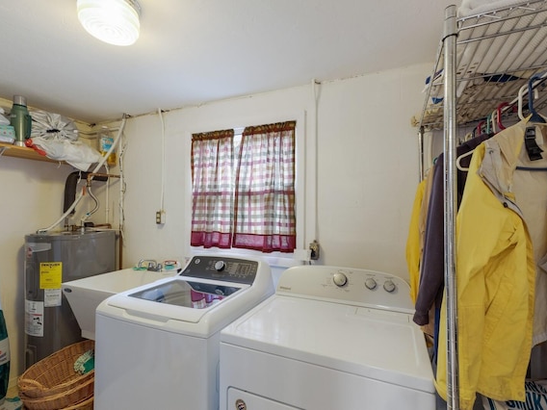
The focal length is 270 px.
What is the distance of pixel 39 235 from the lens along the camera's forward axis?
1.96 meters

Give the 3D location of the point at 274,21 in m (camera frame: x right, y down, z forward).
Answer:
(0.01, -0.84, 1.22)

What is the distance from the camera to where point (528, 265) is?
70 cm

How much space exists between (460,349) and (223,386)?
80 centimetres

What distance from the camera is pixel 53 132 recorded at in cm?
217

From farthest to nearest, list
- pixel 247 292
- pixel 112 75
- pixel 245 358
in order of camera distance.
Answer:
pixel 112 75 → pixel 247 292 → pixel 245 358

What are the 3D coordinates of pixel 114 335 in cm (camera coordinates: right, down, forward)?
(-74, 61, 125)

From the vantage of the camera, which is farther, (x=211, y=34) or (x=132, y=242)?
(x=132, y=242)

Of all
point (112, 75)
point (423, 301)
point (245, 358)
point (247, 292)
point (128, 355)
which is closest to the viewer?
point (423, 301)

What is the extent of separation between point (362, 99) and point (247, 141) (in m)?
0.85

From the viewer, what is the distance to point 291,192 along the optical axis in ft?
6.13

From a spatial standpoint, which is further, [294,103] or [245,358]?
[294,103]

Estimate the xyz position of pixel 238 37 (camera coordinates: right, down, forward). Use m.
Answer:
(-0.17, -0.84, 1.33)

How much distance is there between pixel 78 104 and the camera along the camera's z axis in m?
2.21

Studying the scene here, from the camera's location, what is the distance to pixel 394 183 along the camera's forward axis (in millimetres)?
1624

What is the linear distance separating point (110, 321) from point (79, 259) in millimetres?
1081

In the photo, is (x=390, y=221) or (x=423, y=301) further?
(x=390, y=221)

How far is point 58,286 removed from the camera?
194 cm

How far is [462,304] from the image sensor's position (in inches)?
26.5

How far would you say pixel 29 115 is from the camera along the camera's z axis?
6.58 ft

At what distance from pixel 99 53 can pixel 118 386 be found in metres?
1.69

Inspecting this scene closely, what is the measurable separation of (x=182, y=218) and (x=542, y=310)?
217 centimetres

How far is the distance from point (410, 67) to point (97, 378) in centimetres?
237
